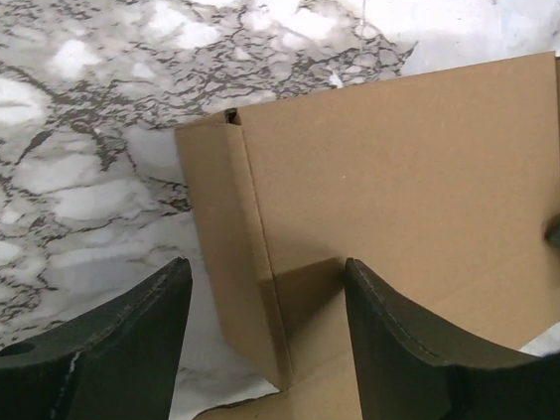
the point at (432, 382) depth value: 2.4 inches
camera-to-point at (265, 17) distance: 7.2 inches
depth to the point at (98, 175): 6.1 inches
